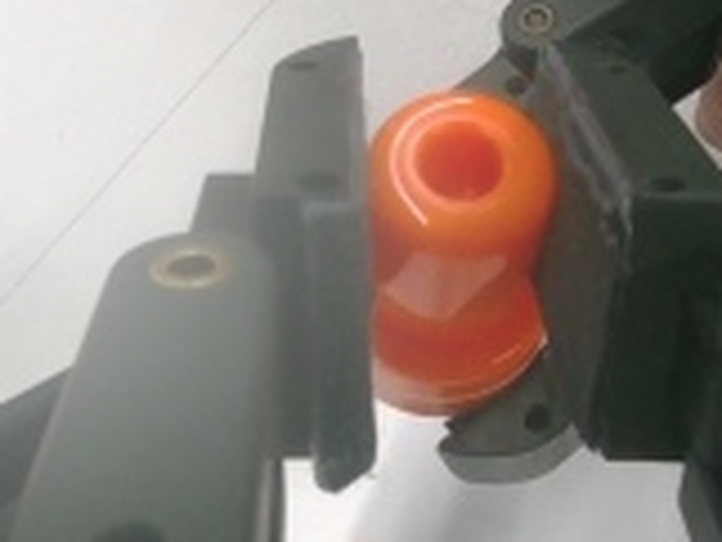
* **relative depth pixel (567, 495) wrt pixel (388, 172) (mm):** 94
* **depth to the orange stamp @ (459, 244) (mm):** 92
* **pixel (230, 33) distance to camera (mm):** 252
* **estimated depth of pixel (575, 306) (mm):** 89
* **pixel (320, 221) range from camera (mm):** 77
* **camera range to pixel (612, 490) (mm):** 190
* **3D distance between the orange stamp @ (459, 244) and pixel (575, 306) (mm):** 12
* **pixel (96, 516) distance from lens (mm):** 52
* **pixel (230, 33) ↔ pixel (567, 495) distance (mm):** 143
